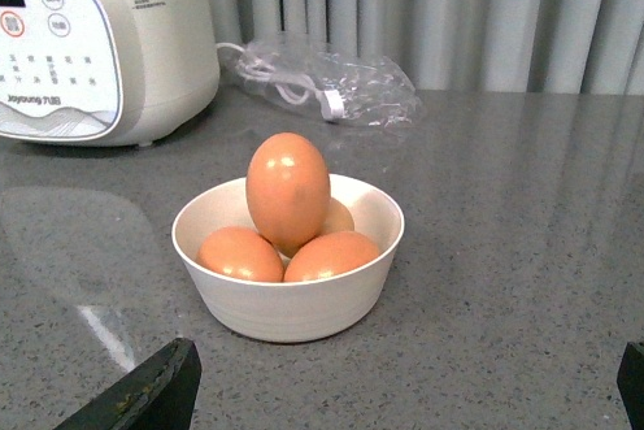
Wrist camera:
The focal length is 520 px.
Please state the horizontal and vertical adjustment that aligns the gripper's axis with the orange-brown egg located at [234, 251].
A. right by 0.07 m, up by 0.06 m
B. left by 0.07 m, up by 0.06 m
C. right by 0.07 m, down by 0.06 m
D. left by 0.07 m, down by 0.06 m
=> D
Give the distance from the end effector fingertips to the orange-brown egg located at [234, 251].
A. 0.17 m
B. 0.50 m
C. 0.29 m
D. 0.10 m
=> A
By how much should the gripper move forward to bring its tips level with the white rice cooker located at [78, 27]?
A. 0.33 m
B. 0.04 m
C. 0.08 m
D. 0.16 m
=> A
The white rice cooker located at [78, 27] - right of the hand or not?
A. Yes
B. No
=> B
